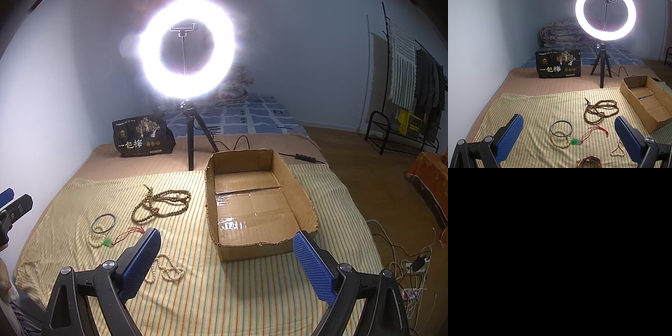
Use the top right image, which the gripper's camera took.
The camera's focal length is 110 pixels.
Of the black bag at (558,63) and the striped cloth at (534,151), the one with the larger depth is the black bag.
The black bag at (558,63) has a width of 6 inches.
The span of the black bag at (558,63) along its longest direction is 9 inches.
